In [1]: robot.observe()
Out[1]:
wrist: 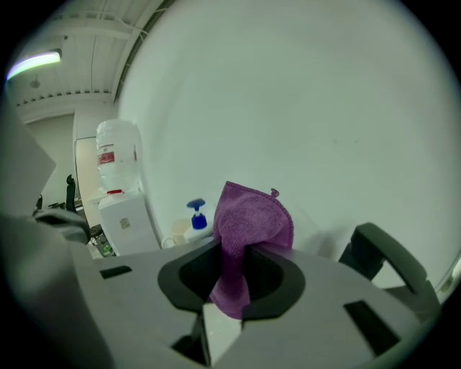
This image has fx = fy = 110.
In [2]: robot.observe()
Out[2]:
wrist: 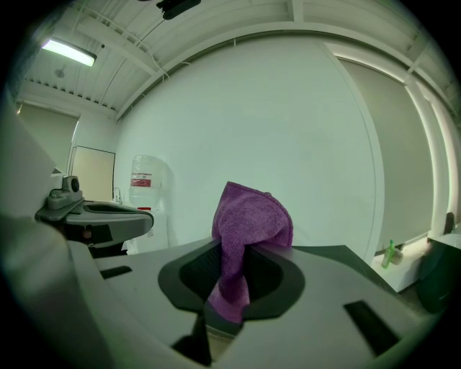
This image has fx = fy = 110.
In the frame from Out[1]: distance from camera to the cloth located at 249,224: 0.091 meters
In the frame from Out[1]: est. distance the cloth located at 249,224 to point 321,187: 0.117 meters
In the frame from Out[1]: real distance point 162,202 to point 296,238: 0.498 meters
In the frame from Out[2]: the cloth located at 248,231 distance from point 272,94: 0.853 meters
